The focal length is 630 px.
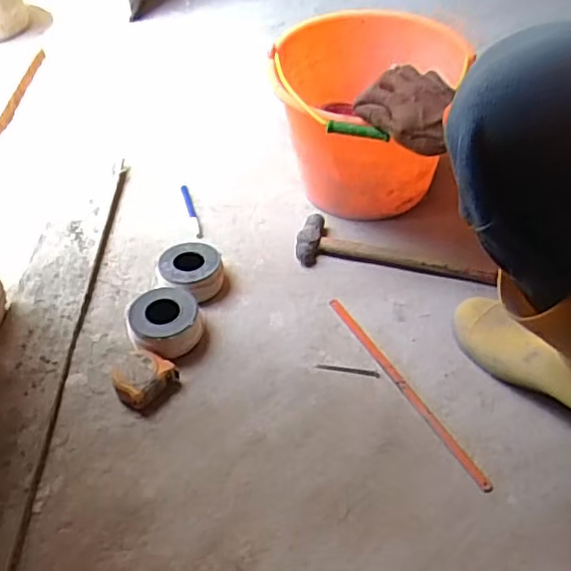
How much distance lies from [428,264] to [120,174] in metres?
0.508

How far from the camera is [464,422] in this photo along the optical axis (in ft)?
2.284

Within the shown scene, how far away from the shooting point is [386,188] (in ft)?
2.856

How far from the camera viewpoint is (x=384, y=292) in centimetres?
84.5

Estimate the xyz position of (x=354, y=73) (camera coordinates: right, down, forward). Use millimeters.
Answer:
(106, -329, 966)

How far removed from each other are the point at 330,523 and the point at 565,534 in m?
0.229

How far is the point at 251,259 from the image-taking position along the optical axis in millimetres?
897

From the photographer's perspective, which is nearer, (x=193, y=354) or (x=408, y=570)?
(x=408, y=570)

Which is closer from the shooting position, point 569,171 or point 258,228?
point 569,171

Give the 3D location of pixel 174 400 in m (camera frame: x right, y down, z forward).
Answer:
(-0.130, 0.135, 0.738)

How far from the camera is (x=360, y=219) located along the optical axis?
3.033ft

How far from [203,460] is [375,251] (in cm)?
37.3

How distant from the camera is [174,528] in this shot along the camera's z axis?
0.633 meters

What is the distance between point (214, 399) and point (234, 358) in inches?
2.34

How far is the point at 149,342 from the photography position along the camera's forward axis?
0.751 meters

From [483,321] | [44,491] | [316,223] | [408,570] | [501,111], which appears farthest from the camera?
[316,223]

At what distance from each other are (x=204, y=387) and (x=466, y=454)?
308 mm

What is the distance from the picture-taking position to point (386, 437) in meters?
0.687

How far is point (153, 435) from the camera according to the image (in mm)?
707

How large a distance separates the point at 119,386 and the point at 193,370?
9.2cm

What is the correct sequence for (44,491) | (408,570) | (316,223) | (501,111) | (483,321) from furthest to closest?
(316,223) > (483,321) > (44,491) > (408,570) > (501,111)

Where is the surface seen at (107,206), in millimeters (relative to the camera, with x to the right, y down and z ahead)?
(-270, -119, 953)
